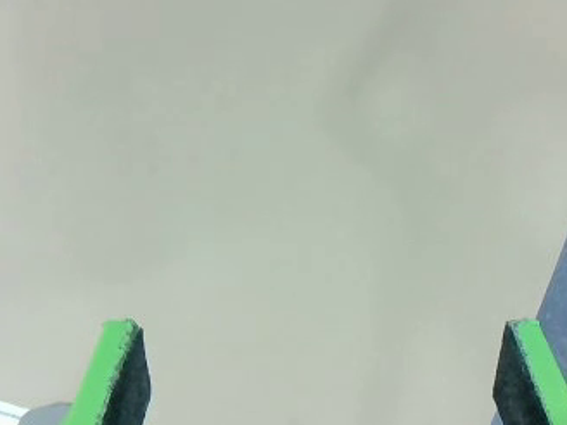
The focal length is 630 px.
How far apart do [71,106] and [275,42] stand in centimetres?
13.9

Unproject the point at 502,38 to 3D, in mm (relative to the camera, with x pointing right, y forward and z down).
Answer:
(139, 375, -111)

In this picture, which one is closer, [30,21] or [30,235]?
[30,21]

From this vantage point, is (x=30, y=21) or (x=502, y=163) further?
(x=502, y=163)

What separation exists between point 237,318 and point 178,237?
7.2 cm

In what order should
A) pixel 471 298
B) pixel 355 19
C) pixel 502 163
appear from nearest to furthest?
1. pixel 355 19
2. pixel 502 163
3. pixel 471 298

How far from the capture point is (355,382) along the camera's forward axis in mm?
458

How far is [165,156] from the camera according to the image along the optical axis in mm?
403

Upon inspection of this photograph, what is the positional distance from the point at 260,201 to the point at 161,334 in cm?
12.5

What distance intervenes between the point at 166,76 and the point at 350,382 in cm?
25.6

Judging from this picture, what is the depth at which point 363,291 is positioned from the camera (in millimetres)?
433

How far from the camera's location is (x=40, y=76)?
1.268ft

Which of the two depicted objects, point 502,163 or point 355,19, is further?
point 502,163

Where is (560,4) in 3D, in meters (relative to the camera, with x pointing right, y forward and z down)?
(0.179, 0.366, -0.135)

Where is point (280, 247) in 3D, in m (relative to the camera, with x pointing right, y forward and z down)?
(-0.002, 0.422, 0.024)

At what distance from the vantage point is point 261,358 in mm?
451

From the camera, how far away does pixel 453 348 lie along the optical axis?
0.448m

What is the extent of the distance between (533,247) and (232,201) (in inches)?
8.37

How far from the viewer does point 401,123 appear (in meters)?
0.394

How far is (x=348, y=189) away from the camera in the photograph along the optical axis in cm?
40.9

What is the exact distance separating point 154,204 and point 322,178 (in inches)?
4.42

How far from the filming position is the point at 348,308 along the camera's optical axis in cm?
43.7

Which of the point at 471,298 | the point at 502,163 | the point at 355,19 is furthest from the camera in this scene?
the point at 471,298
